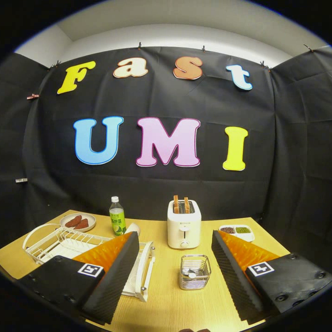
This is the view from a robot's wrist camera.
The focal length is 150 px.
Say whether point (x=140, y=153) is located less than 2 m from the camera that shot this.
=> yes
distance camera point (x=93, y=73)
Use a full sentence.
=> Looking through the camera, point (x=93, y=73) is about 0.749 m away.
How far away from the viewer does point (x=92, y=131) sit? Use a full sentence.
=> As far as I can tell, point (x=92, y=131) is 0.778 m from the camera.
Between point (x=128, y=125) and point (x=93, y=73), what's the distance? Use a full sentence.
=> Point (x=128, y=125) and point (x=93, y=73) are 0.562 m apart.
